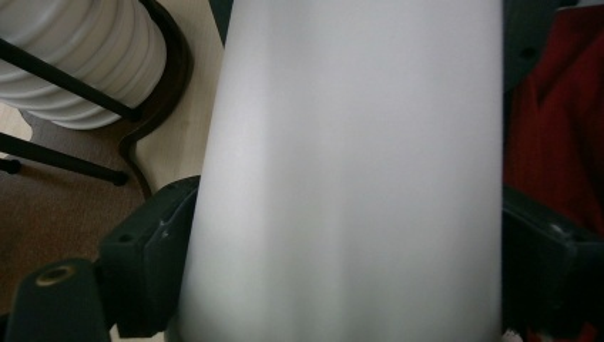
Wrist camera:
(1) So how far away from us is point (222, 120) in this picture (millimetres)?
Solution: 61 millimetres
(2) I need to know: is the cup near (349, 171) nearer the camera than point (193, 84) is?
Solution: yep
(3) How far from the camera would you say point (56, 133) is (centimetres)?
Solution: 18 centimetres
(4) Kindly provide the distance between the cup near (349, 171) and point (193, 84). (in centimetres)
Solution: 17 centimetres
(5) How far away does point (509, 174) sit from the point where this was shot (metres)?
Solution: 0.18 metres
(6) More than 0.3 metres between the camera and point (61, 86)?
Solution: nope
